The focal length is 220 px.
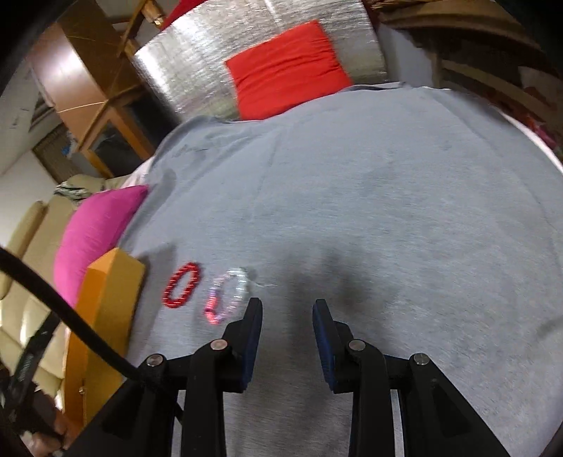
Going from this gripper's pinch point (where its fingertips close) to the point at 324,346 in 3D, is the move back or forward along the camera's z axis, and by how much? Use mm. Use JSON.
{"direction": "back", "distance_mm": 47}

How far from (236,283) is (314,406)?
133 millimetres

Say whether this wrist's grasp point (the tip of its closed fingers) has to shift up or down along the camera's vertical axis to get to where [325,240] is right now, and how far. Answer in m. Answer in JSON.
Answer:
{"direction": "up", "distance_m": 0.043}

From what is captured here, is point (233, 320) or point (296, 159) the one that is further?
point (296, 159)

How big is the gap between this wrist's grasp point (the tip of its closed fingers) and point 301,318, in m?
0.036

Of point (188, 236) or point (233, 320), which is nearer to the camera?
point (233, 320)

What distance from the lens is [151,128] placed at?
0.775 m

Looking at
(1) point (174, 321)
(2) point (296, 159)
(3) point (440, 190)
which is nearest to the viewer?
(3) point (440, 190)

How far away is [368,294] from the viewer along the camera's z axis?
0.486 feet

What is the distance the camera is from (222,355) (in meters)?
0.071

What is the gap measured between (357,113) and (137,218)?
54.1 cm

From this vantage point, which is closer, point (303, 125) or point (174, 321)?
point (174, 321)

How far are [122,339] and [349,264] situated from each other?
0.319 m

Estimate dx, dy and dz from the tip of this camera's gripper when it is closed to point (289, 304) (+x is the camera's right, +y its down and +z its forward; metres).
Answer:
(0.003, 0.010, 0.040)

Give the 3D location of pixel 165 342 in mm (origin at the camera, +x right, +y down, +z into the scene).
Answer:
(-136, 110, 203)

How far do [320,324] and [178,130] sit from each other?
27.73 inches

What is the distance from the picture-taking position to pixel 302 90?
0.550 meters

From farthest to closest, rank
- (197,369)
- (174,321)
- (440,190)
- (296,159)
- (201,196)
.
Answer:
1. (201,196)
2. (296,159)
3. (174,321)
4. (440,190)
5. (197,369)

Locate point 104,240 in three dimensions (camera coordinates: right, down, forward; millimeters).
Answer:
(-422, -15, 376)

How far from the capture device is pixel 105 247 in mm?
374

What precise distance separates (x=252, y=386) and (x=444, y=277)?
167 mm

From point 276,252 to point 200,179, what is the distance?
0.328 metres

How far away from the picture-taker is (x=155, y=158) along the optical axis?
0.548m

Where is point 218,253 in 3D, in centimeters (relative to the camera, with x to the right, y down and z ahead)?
(-7.8, 0.8, 24.5)

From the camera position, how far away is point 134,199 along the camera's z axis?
0.444 m

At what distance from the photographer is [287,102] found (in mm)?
572

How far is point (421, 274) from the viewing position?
0.138 metres
